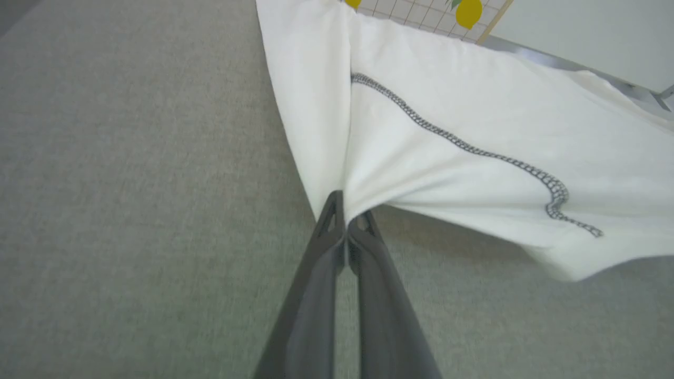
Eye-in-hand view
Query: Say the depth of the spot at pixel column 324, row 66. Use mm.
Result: Roughly 207 mm from the viewpoint.
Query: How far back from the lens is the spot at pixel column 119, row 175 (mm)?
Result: It's roughly 154 mm from the lens.
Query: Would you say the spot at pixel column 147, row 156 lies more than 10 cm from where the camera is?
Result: yes
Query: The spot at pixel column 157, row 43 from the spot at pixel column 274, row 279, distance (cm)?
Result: Estimated: 22.1 cm.
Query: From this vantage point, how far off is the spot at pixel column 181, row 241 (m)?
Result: 0.143 m or so.
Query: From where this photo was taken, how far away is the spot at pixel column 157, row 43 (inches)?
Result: The spot at pixel column 157, row 43 sits about 8.5 in away.
